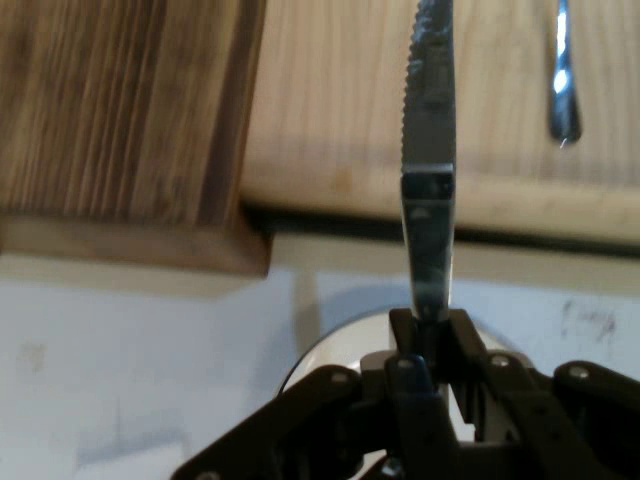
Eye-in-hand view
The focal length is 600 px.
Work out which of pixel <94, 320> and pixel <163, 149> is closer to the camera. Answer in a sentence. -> For pixel <94, 320> versus pixel <163, 149>, closer to the camera is pixel <163, 149>.
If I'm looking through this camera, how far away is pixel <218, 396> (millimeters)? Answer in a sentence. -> Pixel <218, 396> appears at a camera distance of 402 mm.
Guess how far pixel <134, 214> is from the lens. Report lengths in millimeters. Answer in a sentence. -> From the lens, pixel <134, 214> is about 302 mm away.
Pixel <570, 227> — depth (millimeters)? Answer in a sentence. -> Looking through the camera, pixel <570, 227> is about 335 mm away.
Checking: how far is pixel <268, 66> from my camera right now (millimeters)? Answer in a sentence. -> Pixel <268, 66> sits 435 mm from the camera.
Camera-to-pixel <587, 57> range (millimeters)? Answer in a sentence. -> In this image, the depth of pixel <587, 57> is roughly 421 mm.
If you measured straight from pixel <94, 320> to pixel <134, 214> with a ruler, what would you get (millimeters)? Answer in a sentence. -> A string stretched from pixel <94, 320> to pixel <134, 214> would measure 150 mm.
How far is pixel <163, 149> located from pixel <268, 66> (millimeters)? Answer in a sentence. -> The distance separating pixel <163, 149> and pixel <268, 66> is roughly 153 mm.
